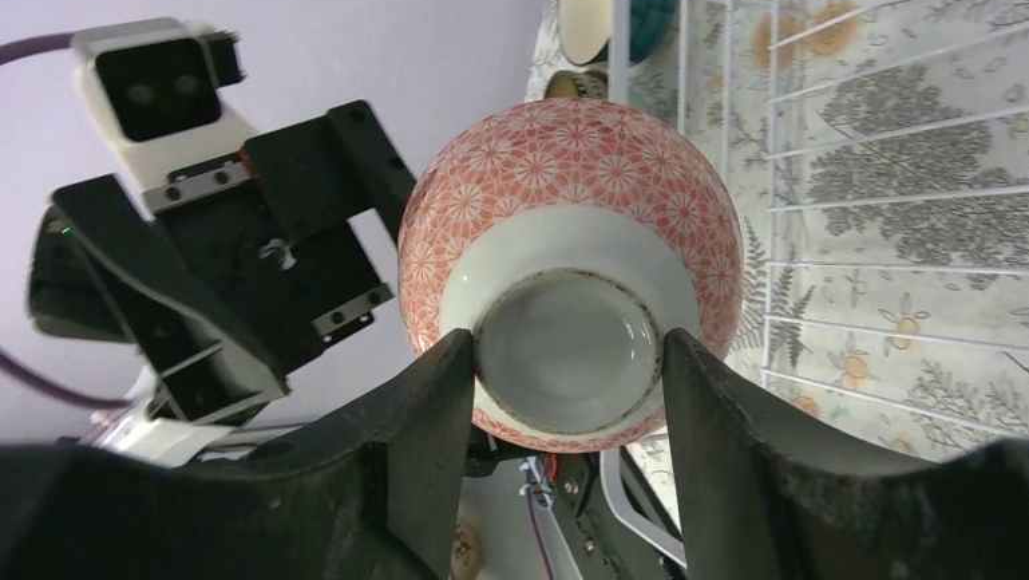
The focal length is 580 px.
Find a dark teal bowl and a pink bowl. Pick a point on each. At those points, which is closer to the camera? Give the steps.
Dark teal bowl: pixel (652, 11), depth ≈ 40.1 cm
Pink bowl: pixel (569, 201), depth ≈ 14.4 cm
Depths: 14.4 < 40.1
Closer to the camera: pink bowl
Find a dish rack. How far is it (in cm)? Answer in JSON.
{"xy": [891, 77], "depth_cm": 28.3}
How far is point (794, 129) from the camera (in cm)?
33.7
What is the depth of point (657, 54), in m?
0.457
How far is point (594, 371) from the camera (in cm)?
14.7
